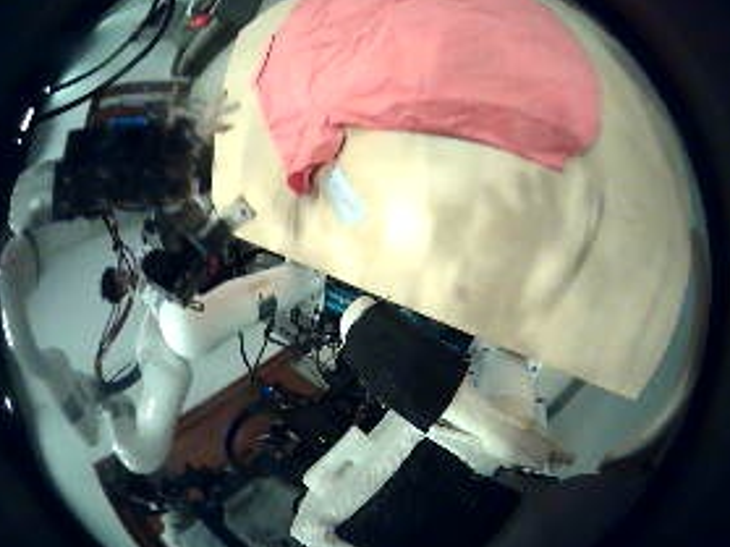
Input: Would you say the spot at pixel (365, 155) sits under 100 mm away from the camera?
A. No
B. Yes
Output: A. No
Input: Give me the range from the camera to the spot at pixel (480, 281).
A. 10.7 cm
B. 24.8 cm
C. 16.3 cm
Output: B. 24.8 cm
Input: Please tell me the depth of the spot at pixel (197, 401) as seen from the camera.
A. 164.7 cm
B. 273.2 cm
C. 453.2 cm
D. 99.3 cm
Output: D. 99.3 cm
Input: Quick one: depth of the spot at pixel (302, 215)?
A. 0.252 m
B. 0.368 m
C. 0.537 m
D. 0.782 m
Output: B. 0.368 m
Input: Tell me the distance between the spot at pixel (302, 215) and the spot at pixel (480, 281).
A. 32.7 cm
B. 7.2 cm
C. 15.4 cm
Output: A. 32.7 cm
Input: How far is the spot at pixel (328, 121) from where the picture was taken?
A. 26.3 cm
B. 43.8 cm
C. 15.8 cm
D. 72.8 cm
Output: A. 26.3 cm
